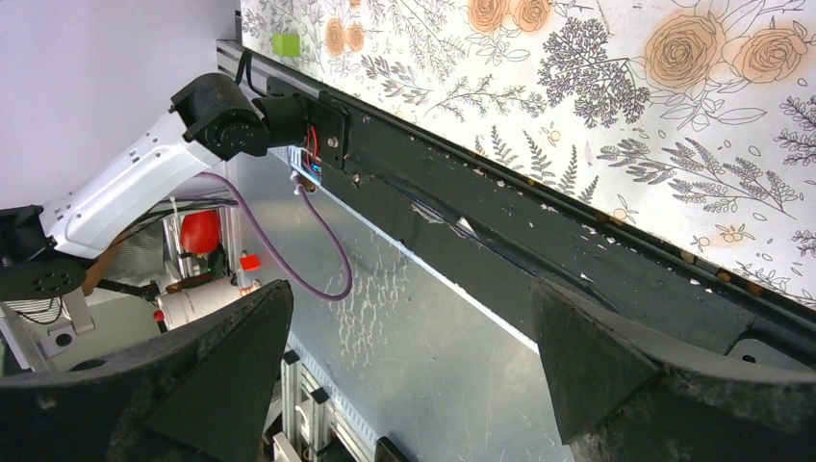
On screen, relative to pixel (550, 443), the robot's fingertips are higher.
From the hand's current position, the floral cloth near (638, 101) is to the right.
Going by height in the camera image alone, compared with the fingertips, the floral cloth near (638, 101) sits higher.
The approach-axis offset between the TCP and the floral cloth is 0.151 m.
